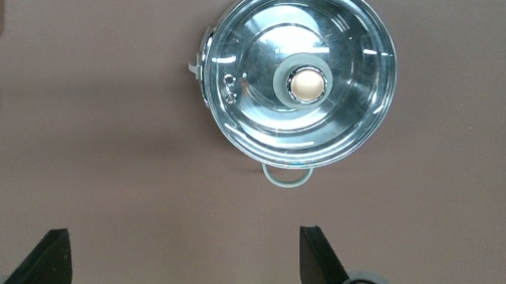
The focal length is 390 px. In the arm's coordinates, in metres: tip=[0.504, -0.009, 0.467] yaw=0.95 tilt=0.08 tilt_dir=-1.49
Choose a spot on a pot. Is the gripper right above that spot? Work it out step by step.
Pot: pixel (294, 68)
Where the gripper would land: (216, 94)
Error right in the picture ≈ 0.093 m
Error up in the picture ≈ 0.038 m
Picture right, in the arm's axes = (cos(yaw), sin(yaw)) = (cos(0.95), sin(0.95)) = (0.582, 0.813)
Picture up, in the arm's axes = (-sin(yaw), cos(yaw)) = (-0.813, 0.582)
Move = error right · picture right + error up · picture up = 0.093 · (0.582, 0.813) + 0.038 · (-0.813, 0.582) = (0.023, 0.098) m
Target = tip + move = (0.504, -0.009) + (0.023, 0.098) = (0.527, 0.089) m
Distance to move = √(0.023² + 0.098²) = 0.101 m
Lined up (within 0.02 m)? 0.101 ≥ 0.02, so no
